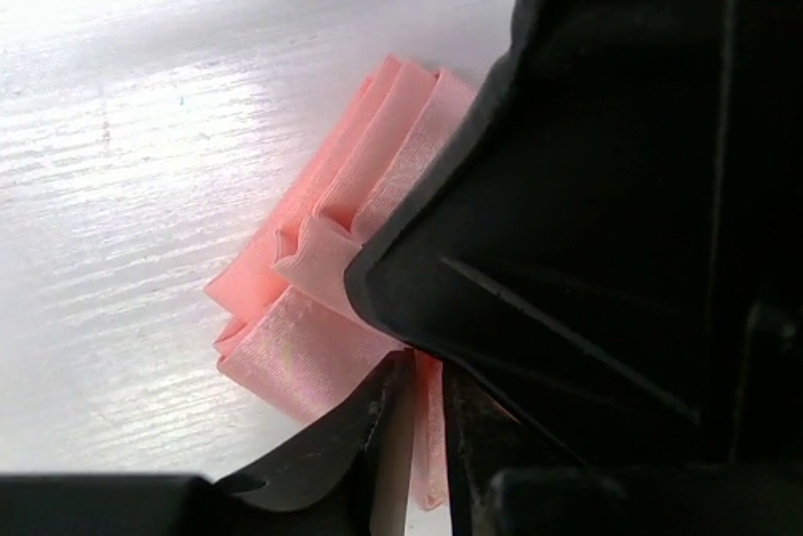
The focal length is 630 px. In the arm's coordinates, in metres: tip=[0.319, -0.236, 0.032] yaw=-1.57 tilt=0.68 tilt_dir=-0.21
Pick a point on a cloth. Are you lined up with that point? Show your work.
Cloth: pixel (293, 343)
Going straight down, the gripper lands at: (417, 339)
Offset right in the image ≈ -0.031 m
Offset up in the image ≈ 0.006 m
Image right, in the arm's axes = (cos(yaw), sin(yaw)) = (cos(-1.57), sin(-1.57)) = (0.001, -1.000)
Image up, in the arm's axes = (-sin(yaw), cos(yaw)) = (1.000, 0.001)
Move = offset right · image right + offset up · image up = -0.031 · (0.001, -1.000) + 0.006 · (1.000, 0.001) = (0.006, 0.031) m
Target = tip + move = (0.319, -0.236) + (0.006, 0.031) = (0.325, -0.205) m
Distance to move = √(0.006² + 0.031²) = 0.032 m
Lined up (within 0.02 m)? 0.032 ≥ 0.02, so no
